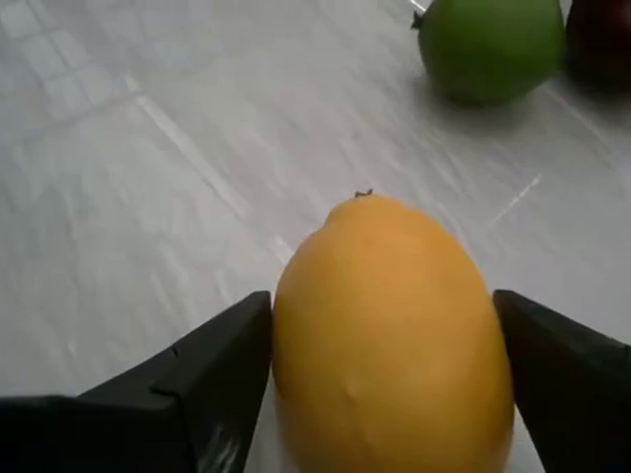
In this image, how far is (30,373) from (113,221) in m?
0.055

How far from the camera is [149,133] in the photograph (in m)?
0.178

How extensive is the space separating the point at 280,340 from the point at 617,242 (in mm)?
136

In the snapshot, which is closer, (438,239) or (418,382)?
(418,382)

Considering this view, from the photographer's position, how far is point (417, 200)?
0.163m

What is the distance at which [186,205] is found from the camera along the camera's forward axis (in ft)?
0.532

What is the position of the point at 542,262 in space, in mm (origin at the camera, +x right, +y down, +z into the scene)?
(82, 9, 150)

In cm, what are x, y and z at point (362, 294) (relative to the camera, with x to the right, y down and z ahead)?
(1.0, 1.2, 8.7)

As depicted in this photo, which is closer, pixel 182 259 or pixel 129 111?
pixel 182 259

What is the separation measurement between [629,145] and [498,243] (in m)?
0.084

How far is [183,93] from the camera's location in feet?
0.619

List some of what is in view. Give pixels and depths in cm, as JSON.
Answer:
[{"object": "lemon", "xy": [392, 343], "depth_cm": 8.2}]

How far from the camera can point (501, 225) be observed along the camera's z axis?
0.158 meters

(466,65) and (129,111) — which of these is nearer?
(466,65)

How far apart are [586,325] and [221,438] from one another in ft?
0.413

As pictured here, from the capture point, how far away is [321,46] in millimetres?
204

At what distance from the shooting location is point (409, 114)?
0.184m

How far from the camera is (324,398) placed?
0.084 m
